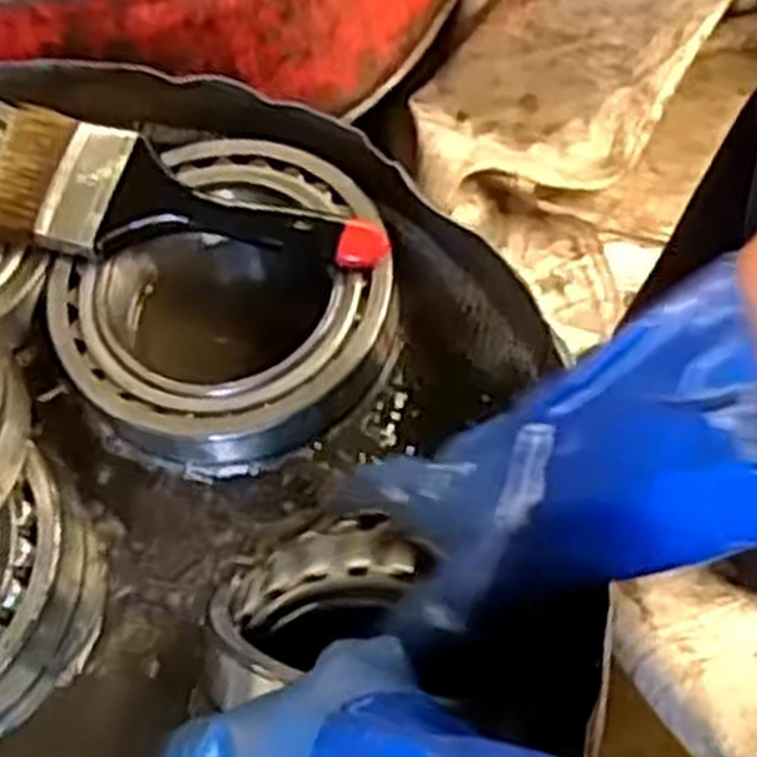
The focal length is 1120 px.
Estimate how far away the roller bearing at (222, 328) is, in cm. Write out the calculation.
Opposite edges: (43, 308), (400, 308)
True size ≈ 17.7 cm
Size in the image = 400 − 43 = 357 px
Depth = focal length × true size / size in the image = 1120 × 17.7 / 357 = 55.5 cm
